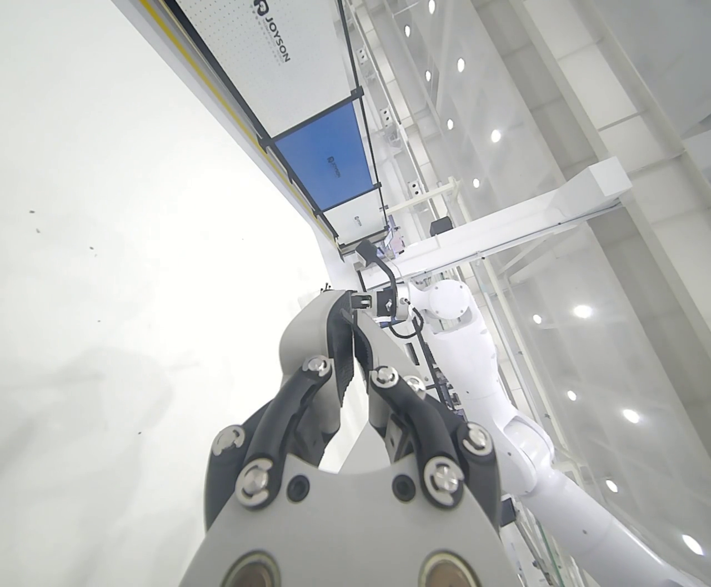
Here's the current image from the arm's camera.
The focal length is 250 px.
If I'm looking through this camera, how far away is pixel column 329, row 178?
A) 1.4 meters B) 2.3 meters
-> B
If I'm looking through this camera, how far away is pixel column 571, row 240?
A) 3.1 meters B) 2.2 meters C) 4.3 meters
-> A
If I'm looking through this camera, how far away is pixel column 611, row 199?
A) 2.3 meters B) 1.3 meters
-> A
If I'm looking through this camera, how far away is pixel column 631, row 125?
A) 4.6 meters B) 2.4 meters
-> B
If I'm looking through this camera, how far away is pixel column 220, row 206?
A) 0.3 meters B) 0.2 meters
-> A
